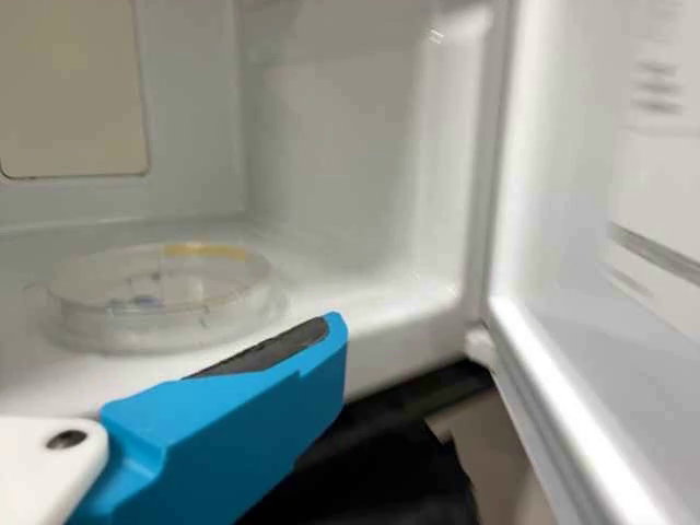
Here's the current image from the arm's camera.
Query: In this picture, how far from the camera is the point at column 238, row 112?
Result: Approx. 42.0 cm.
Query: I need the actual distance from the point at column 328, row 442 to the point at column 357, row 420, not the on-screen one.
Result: Approx. 1.5 cm.
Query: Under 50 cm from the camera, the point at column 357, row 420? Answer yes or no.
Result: Yes.
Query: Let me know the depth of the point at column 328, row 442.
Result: Approx. 19.4 cm.
